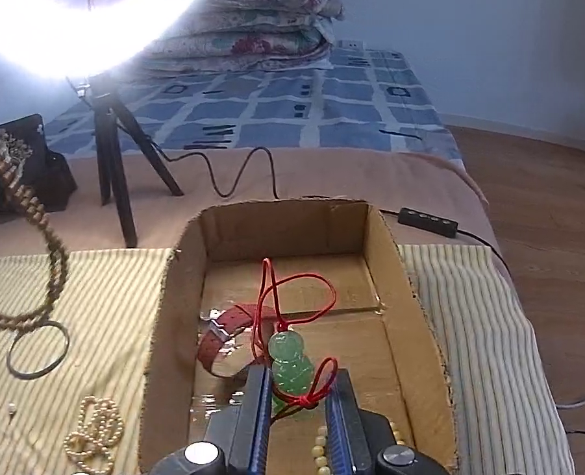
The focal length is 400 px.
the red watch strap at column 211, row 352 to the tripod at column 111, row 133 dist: 29 centimetres
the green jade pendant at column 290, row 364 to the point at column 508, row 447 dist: 22 centimetres
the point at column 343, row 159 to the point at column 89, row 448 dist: 49 centimetres
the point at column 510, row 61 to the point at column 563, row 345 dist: 126 centimetres
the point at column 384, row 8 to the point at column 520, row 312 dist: 144 centimetres
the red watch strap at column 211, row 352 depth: 25 centimetres
